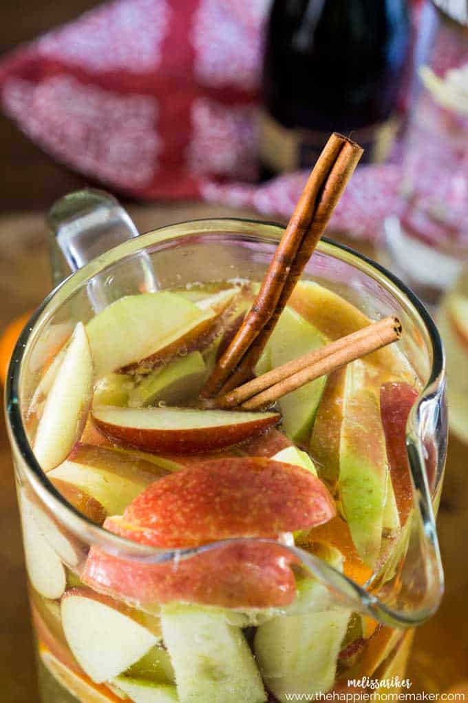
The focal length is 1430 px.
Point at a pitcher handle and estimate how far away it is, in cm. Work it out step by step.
Location: (91, 238)
Edges: (63, 197), (146, 289)
Size in the image = √((146 - 63)² + (289 - 197)²) = 124 px
True size ≈ 4.1 cm
Distance = focal length · true size / size in the image = 1430 · 4.1 / 124 = 47.3 cm
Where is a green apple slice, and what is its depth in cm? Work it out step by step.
Location: (362, 462)
Edges: (359, 359), (369, 566)
Size in the image = √((369 - 359)² + (566 - 359)²) = 207 px
True size ≈ 5.9 cm
Distance = focal length · true size / size in the image = 1430 · 5.9 / 207 = 40.8 cm
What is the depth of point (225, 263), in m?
0.46
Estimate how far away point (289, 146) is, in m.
0.79
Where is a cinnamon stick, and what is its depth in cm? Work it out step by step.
Location: (288, 260)
Edges: (213, 395), (349, 140)
Size in the image = √((349 - 213)² + (395 - 140)²) = 289 px
True size ≈ 8.5 cm
Distance = focal length · true size / size in the image = 1430 · 8.5 / 289 = 42.1 cm
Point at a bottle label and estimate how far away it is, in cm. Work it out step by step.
Location: (312, 143)
Edges: (259, 147), (395, 136)
Size in the image = √((395 - 259)² + (147 - 136)²) = 136 px
True size ≈ 7.6 cm
Distance = focal length · true size / size in the image = 1430 · 7.6 / 136 = 79.9 cm
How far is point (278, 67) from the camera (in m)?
0.80
